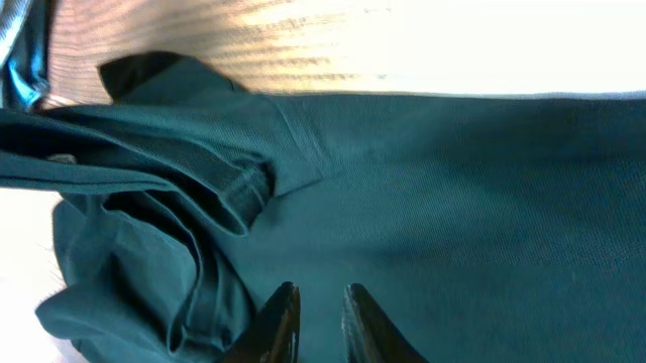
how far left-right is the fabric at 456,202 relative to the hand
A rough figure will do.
Right by 6 cm.
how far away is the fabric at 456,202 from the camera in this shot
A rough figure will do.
About 14 cm.
